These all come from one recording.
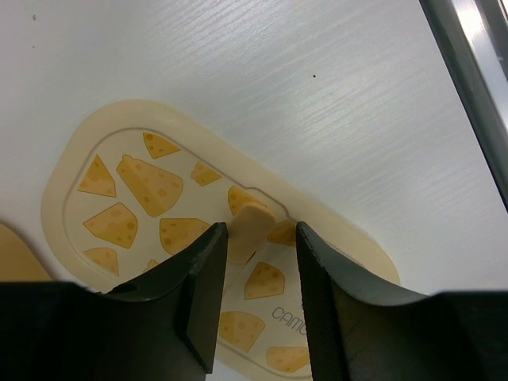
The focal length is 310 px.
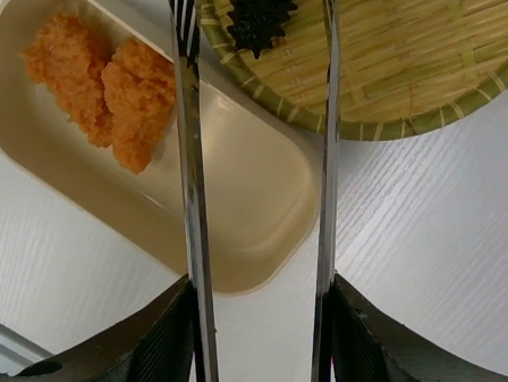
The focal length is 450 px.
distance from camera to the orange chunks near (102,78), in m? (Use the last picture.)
0.228
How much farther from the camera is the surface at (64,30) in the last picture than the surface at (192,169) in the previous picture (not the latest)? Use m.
0.082
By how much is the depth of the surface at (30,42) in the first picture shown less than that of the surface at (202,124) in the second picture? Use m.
0.116
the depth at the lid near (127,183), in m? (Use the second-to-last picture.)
0.149
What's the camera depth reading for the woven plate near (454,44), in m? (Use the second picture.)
0.210
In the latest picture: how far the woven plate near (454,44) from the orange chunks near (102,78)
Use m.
0.172
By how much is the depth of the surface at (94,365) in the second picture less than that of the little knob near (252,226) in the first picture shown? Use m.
0.078
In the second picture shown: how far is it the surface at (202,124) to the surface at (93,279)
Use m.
0.144
